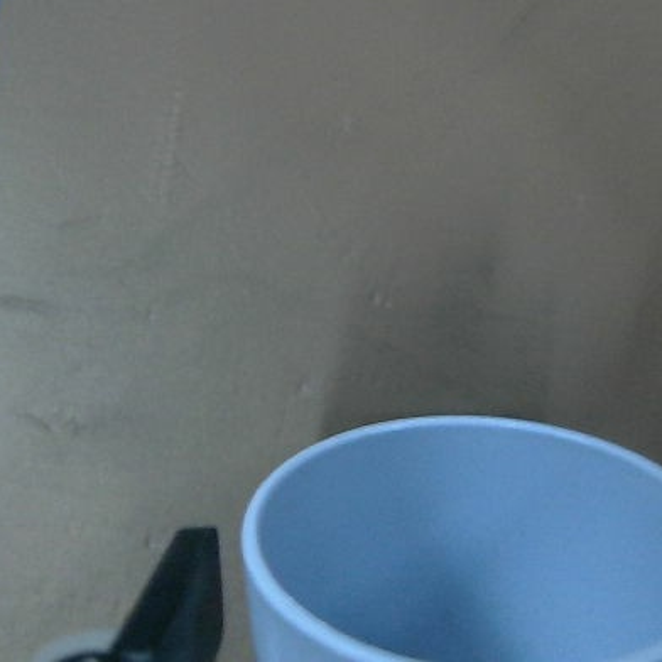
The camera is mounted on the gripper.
the cup from gripper fingertips - 0.6 cm
